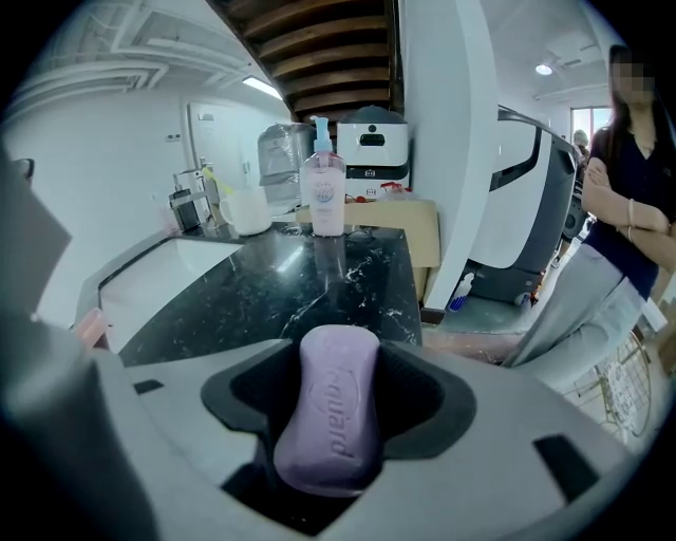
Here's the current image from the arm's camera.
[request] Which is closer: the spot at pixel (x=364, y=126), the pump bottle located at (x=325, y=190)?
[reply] pump bottle located at (x=325, y=190)
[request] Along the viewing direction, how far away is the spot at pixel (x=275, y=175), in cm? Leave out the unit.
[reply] 122.0
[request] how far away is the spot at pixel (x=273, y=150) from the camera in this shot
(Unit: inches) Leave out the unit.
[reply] 43.5
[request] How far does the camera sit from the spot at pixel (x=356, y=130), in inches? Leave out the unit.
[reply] 34.1
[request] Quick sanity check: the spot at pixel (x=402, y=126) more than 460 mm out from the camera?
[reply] Yes.
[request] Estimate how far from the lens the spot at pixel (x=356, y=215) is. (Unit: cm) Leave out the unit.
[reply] 58.3
